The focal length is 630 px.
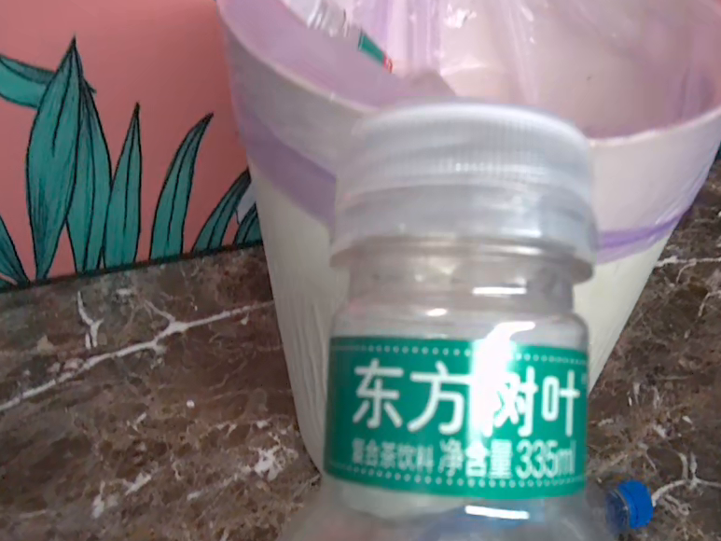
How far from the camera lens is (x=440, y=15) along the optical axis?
456mm

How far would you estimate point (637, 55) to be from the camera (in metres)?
0.40

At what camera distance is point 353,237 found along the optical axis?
90 mm

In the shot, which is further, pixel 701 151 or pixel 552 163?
pixel 701 151

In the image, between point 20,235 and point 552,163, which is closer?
point 552,163

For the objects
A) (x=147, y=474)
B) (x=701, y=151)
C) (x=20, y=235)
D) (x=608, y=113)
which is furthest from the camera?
(x=20, y=235)

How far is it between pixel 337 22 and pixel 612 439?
14.08 inches

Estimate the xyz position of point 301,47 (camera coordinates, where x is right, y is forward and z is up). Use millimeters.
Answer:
(-20, 260, 79)

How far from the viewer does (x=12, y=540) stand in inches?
17.09

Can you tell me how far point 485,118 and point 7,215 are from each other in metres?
0.62

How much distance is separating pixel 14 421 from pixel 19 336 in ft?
0.29

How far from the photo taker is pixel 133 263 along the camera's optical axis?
0.68 meters

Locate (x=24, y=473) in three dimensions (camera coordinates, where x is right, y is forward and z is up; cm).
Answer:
(-23.7, 47.2, -13.9)

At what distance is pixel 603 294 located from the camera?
0.29 meters

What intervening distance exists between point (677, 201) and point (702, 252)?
1.545 feet

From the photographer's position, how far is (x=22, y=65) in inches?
21.82

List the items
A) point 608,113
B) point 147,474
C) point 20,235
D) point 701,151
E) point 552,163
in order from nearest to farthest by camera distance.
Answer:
point 552,163
point 701,151
point 608,113
point 147,474
point 20,235

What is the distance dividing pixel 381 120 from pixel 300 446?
426 mm

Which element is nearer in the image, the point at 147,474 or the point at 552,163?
the point at 552,163

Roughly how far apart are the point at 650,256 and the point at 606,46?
17.3 cm

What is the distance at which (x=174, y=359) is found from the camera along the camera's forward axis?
0.55 meters

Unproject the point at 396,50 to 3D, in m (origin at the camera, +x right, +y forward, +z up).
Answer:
(0.029, 0.461, 0.140)

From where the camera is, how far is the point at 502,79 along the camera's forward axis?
0.47 metres
